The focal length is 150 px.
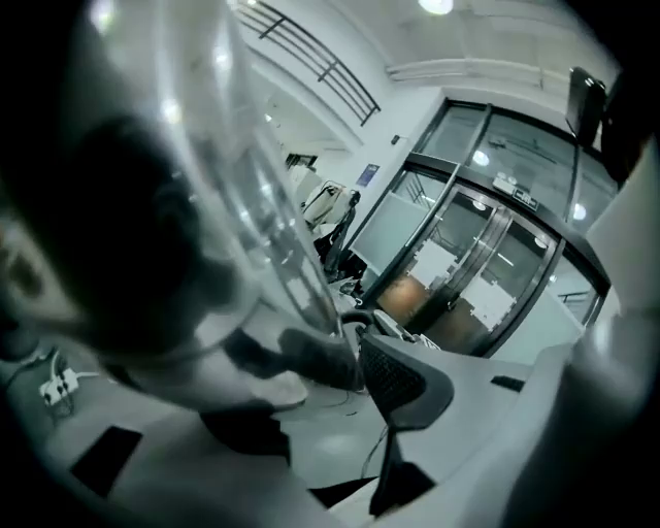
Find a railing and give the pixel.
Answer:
(309, 51)

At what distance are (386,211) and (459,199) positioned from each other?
120.3 cm

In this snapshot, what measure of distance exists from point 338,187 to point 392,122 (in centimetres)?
182.7

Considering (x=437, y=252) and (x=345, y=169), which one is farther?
(x=345, y=169)

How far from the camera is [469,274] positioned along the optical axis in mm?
1556

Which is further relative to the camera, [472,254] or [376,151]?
[376,151]

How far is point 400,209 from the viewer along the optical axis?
2.44 m

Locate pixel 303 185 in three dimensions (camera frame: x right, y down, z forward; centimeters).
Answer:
(-56.7, -175.7, 336.0)

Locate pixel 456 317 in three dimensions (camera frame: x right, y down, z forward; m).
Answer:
(1.610, 0.703, 1.587)

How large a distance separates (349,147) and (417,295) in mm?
3078

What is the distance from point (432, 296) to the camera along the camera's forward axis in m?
1.85

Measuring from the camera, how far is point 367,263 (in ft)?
8.91

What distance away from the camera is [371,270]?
2785mm

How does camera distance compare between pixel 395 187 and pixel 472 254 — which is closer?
pixel 472 254

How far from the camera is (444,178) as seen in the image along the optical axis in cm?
193.0

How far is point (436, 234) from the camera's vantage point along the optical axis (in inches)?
76.63

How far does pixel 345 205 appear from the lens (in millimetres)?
2452

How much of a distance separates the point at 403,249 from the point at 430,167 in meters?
1.44
